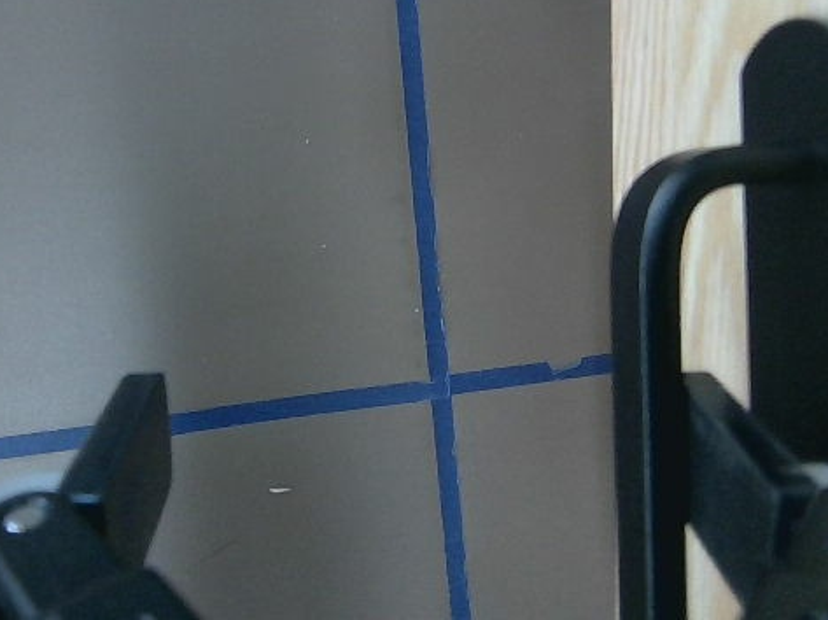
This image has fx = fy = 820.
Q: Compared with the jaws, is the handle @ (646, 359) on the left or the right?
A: Right, as far as I can tell.
